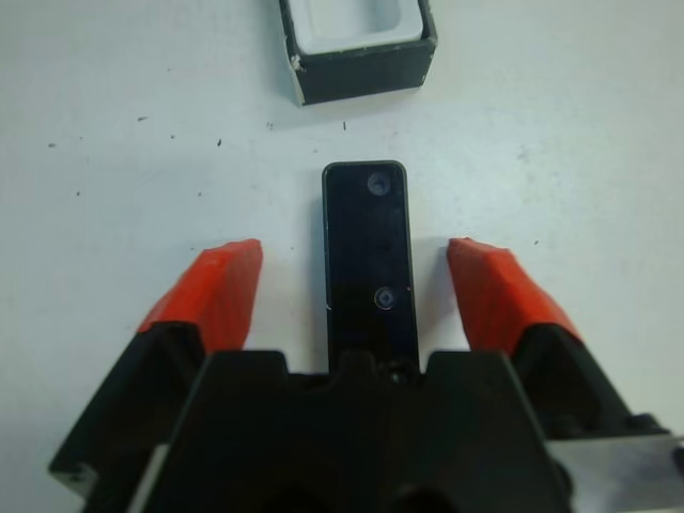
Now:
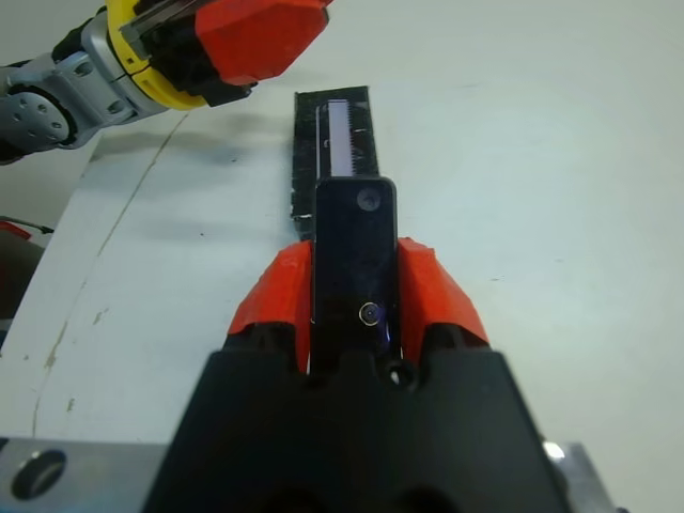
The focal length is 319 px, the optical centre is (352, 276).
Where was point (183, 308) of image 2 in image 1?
out of view
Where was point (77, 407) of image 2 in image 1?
out of view
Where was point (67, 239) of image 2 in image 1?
out of view
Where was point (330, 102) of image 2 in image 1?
out of view
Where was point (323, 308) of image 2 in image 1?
moved
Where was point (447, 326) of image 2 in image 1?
on the gripper
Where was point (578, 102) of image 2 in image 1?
out of view
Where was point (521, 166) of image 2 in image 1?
out of view
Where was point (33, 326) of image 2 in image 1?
out of view
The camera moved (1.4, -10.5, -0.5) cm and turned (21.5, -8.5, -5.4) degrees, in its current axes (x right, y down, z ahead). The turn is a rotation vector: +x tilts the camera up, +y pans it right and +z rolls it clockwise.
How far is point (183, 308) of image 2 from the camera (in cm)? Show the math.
Match in image 1: out of view, so can't triangulate
Depth by eye: about 18.5 cm
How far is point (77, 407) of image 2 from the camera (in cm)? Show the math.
Match in image 1: out of view, so can't triangulate
Depth by eye: about 16.3 cm
